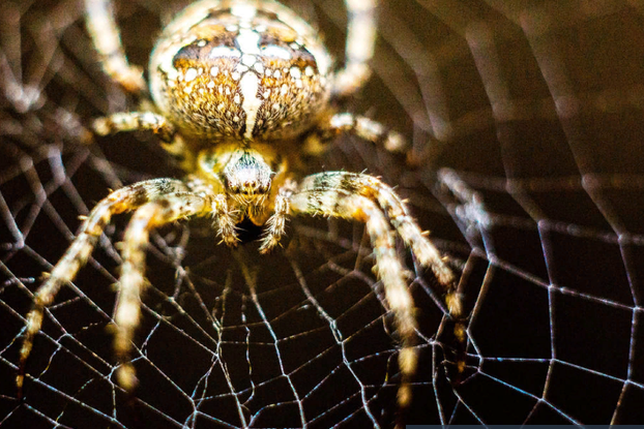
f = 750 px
the depth at the garden spider at pixel [244, 145], in mm?
around 41mm
